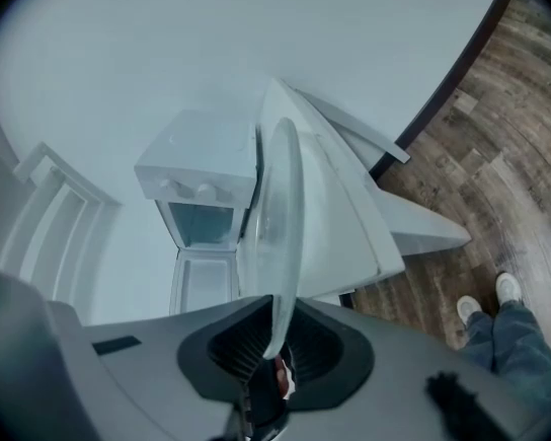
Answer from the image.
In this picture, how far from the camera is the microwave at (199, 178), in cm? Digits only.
26.3
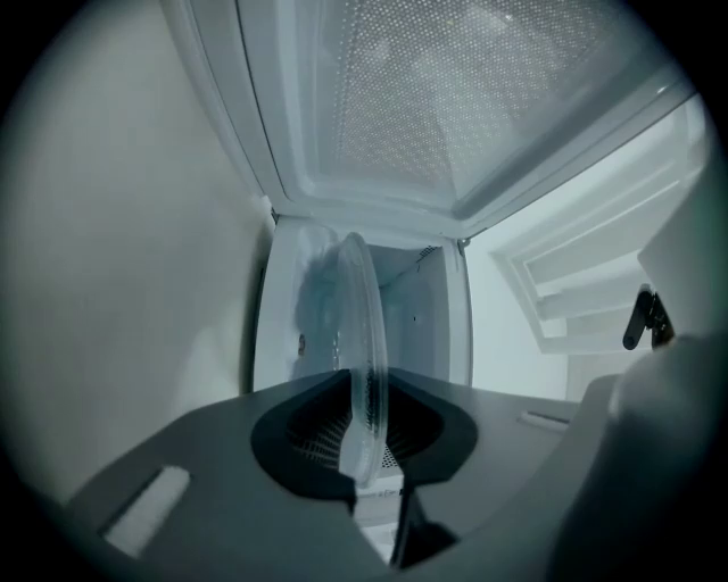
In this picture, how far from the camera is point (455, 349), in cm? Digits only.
17.4
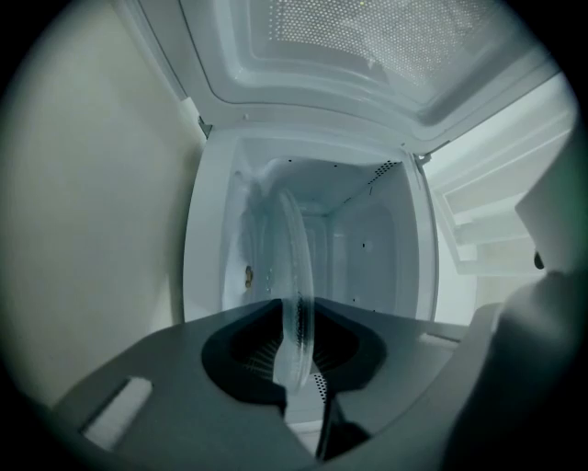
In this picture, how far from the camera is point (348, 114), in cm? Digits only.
8.5
